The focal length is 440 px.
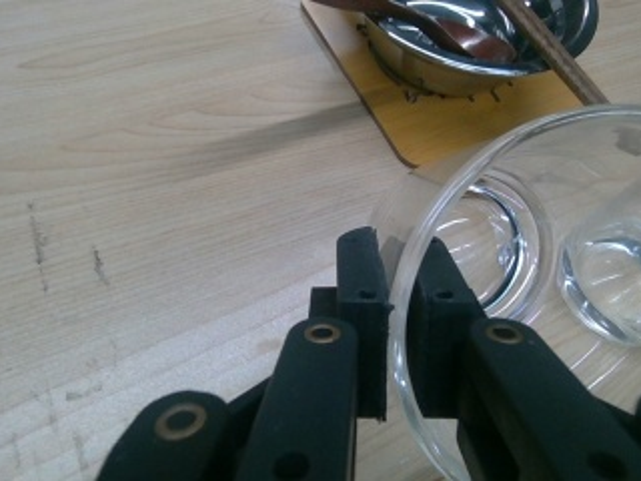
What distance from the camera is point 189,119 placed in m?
0.220

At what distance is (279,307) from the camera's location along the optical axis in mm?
186

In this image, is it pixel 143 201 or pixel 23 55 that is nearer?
pixel 143 201

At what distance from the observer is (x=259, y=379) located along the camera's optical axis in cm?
17.3

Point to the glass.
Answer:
(557, 231)

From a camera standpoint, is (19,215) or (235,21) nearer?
(19,215)

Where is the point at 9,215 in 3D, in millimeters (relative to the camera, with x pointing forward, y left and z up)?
(191, 133, 11)

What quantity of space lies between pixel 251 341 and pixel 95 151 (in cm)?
11.7

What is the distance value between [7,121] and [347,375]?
22.3 centimetres

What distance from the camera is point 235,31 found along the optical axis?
248 mm

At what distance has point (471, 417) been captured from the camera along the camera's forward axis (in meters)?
0.073

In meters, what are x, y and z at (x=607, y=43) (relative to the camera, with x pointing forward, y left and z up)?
(0.279, -0.192, 0.132)

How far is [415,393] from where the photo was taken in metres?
0.087

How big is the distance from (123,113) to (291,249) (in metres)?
0.109

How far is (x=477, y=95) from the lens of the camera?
240 mm

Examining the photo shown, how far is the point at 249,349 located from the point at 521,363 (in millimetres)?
131

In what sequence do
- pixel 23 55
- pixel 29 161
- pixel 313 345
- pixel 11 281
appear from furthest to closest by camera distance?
pixel 23 55 > pixel 29 161 > pixel 11 281 > pixel 313 345

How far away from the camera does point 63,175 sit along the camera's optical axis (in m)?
0.201
